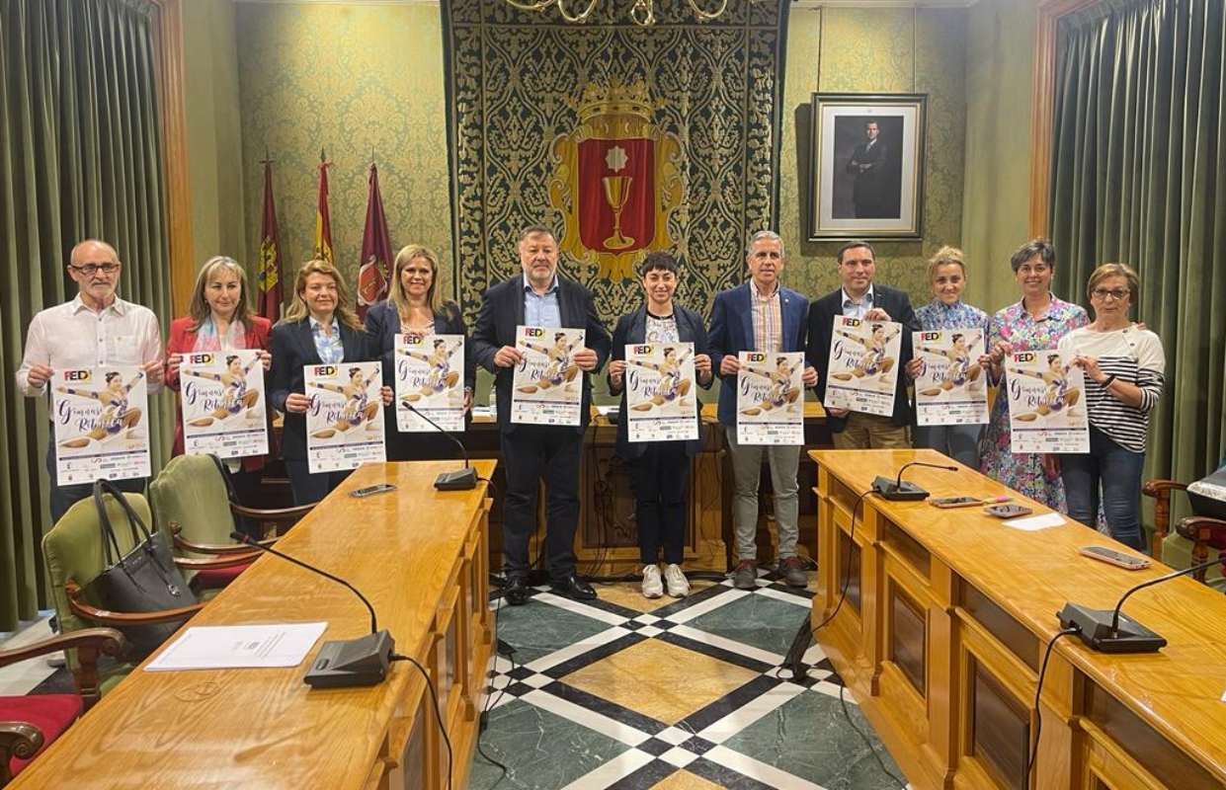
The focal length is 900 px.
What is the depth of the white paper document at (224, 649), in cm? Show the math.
Edge pixels: (144, 669), (327, 624)
Actual size across the view ≈ 34.7 cm
Apparent size = √((327 - 144)² + (669 - 624)²) = 188 px
Distance from the camera = focal length · actual size / apparent size = 900 · 34.7 / 188 = 166.1 cm
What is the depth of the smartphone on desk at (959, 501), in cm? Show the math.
Edge pixels: (929, 503), (983, 500)
Actual size across the view ≈ 16.2 cm
Apparent size = √((983 - 929)² + (503 - 500)²) = 54 px
Distance from the camera = focal length · actual size / apparent size = 900 · 16.2 / 54 = 270.0 cm
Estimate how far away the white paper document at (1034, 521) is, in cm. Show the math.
Edge pixels: (1006, 526), (1063, 516)
Actual size across the view ≈ 15.9 cm
Apparent size = √((1063 - 1006)² + (526 - 516)²) = 58 px
Distance from the camera = focal length · actual size / apparent size = 900 · 15.9 / 58 = 246.7 cm
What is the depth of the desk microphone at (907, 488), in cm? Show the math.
Edge pixels: (871, 492), (959, 470)
Actual size across the view ≈ 28.3 cm
Apparent size = √((959 - 871)² + (492 - 470)²) = 91 px
Distance from the camera = focal length · actual size / apparent size = 900 · 28.3 / 91 = 279.9 cm
